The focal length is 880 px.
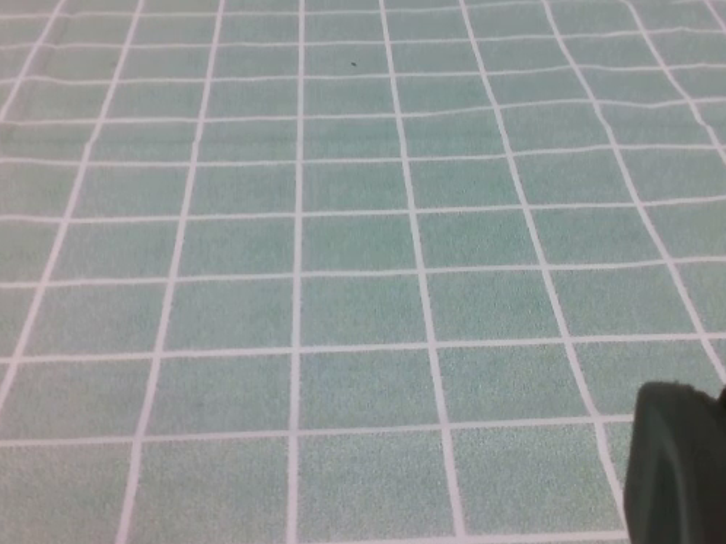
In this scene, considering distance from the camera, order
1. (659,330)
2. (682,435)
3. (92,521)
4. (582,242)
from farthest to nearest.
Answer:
(582,242)
(659,330)
(92,521)
(682,435)

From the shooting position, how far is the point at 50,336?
0.308 m

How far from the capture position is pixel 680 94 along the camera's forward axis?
43.1cm

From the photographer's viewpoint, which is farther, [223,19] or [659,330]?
[223,19]

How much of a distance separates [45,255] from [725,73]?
1.096 feet

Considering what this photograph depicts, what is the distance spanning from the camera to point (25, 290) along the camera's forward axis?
32.5 centimetres

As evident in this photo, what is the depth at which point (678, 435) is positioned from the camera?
0.094 metres

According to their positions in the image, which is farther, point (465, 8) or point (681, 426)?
point (465, 8)

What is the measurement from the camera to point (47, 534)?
9.86 inches

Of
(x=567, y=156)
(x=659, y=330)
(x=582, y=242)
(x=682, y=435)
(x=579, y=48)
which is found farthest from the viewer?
(x=579, y=48)

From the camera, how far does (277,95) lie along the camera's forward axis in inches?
16.92

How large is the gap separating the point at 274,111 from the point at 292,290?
0.125 meters

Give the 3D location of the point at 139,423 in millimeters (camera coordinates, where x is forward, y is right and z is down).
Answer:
(280, -70, 48)

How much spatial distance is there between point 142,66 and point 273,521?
0.277 m

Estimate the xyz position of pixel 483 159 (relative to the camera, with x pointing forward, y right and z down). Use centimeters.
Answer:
(38.9, 5.3, -5.0)

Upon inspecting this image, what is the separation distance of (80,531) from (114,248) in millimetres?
125

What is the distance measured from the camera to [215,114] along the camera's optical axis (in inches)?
16.38

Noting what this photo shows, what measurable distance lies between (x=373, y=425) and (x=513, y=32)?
0.278 metres

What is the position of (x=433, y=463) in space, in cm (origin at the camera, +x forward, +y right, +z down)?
(26.9, 2.1, 5.8)

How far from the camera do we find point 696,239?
0.348 meters

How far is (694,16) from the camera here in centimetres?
49.4

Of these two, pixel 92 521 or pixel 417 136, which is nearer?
pixel 92 521

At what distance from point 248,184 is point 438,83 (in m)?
0.121
